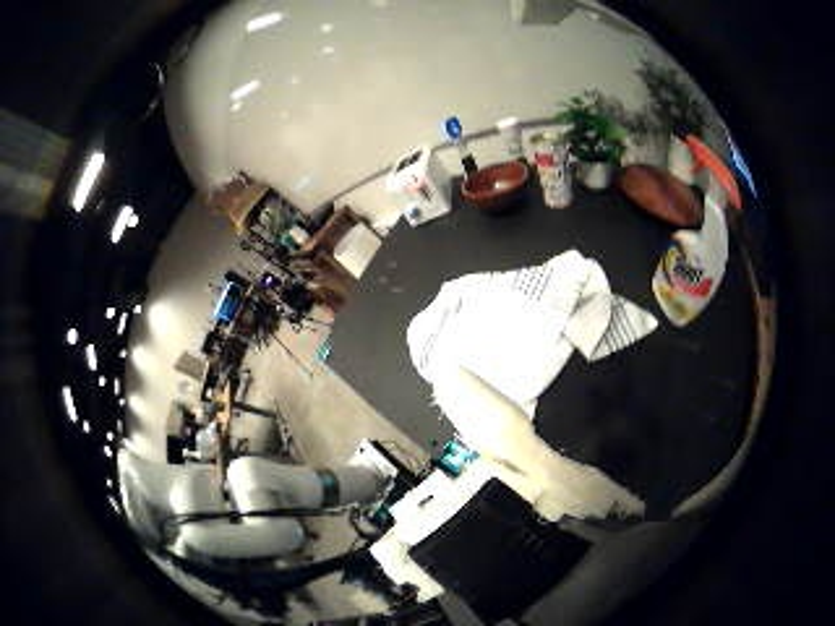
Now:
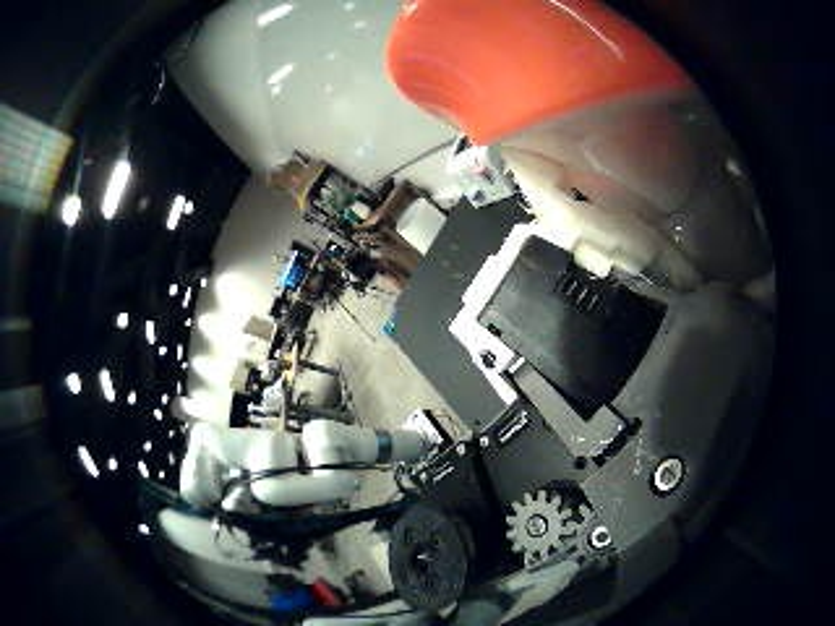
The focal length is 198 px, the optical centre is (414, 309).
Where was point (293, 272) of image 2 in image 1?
[226, 304]
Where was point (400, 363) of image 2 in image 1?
[342, 398]
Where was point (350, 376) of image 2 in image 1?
[289, 418]
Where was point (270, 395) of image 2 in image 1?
[204, 438]
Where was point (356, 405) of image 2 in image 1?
[298, 449]
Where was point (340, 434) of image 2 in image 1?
[273, 475]
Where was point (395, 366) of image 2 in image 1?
[336, 403]
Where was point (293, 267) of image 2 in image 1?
[227, 298]
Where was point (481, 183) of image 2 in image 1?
[418, 201]
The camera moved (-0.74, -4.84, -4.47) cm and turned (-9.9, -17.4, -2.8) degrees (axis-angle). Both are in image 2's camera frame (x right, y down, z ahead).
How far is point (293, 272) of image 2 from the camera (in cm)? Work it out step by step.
In image 1: (226, 304)
Lens distortion: too large to triangulate
Estimated depth: about 415.8 cm
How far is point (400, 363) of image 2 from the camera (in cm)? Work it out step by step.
In image 1: (342, 398)
Lens distortion: too large to triangulate
Estimated depth: about 177.6 cm
